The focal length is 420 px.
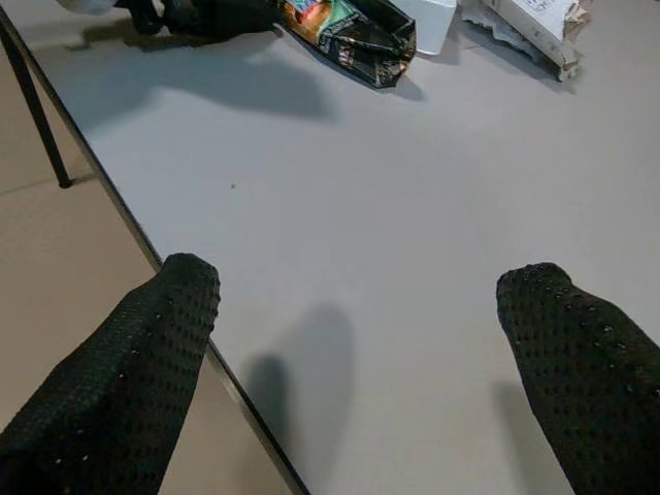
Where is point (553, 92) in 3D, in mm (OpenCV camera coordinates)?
(162, -111, 297)

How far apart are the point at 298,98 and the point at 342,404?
0.508 feet

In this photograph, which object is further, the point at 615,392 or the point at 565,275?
the point at 565,275

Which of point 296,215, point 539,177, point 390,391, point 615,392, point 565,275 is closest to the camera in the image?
point 615,392

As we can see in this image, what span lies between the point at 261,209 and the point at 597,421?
0.13 m

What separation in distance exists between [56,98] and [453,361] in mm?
195

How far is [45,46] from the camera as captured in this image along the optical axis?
0.20 meters

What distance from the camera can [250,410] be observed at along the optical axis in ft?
0.39

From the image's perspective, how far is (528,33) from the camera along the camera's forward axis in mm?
293

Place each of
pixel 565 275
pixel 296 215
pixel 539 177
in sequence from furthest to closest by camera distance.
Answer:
pixel 539 177 > pixel 296 215 > pixel 565 275

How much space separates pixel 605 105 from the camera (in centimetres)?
30.2

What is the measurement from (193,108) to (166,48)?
5.1 centimetres

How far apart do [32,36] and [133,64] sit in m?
0.05

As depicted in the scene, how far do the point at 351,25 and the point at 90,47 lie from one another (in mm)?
135

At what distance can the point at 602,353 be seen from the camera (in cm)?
6.4

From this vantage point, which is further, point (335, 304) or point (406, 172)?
point (406, 172)

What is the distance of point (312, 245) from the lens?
158 millimetres

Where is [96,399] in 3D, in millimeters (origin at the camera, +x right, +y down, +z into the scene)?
(-31, 20, 55)

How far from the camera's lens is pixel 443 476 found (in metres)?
0.12

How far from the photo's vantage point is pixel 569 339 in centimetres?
7.3

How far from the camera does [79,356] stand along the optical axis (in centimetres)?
6.1

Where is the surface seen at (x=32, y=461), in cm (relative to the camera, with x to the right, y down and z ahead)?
(-3.4, 2.5, 4.8)

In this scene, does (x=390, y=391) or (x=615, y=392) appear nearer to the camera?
(x=615, y=392)
